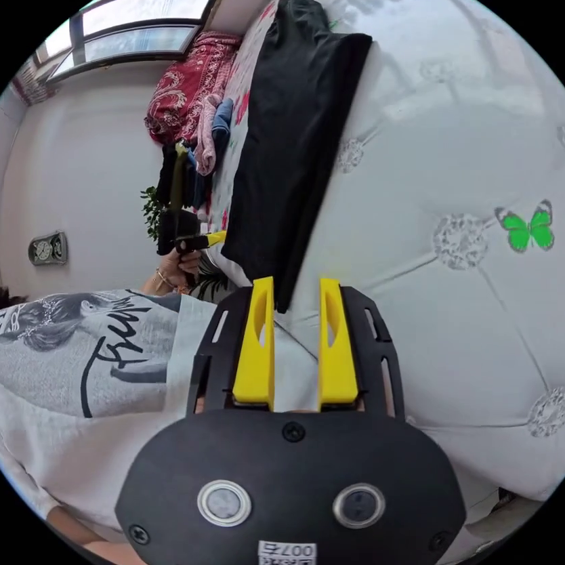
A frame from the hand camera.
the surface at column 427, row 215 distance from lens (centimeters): 9.4
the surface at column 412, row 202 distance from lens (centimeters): 10.1
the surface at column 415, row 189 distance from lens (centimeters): 9.8
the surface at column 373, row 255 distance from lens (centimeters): 13.1
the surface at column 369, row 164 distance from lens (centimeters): 12.6
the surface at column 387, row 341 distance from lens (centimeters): 7.6
